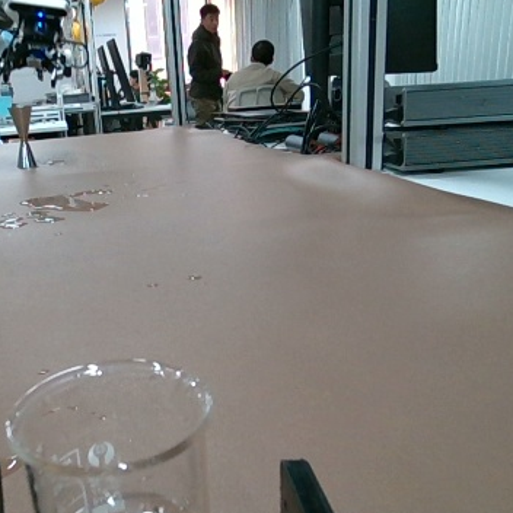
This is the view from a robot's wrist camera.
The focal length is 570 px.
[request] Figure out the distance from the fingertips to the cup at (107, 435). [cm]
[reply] approximately 2.6 cm
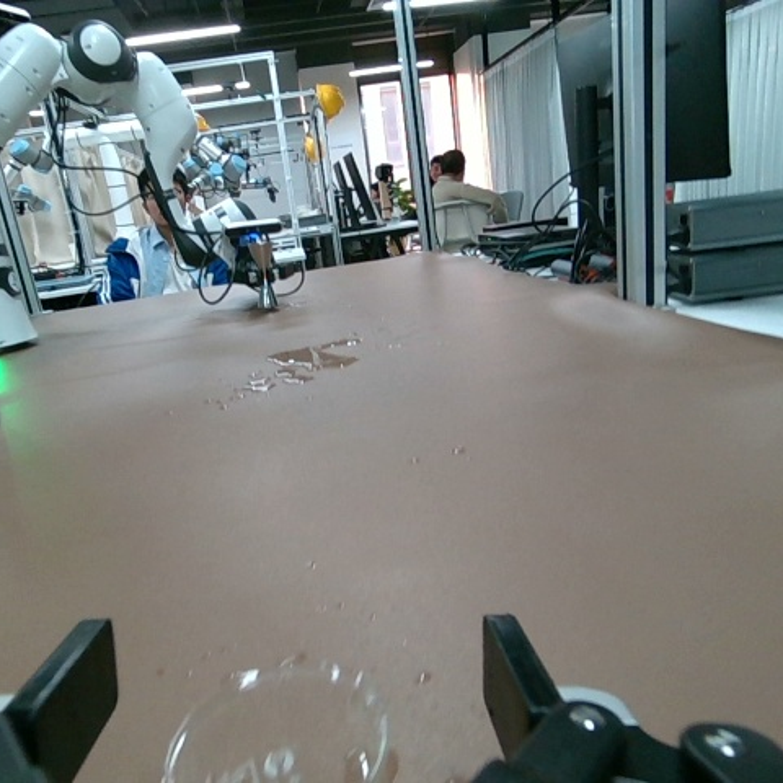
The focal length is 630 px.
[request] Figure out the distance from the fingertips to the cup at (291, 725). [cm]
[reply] approximately 8.1 cm
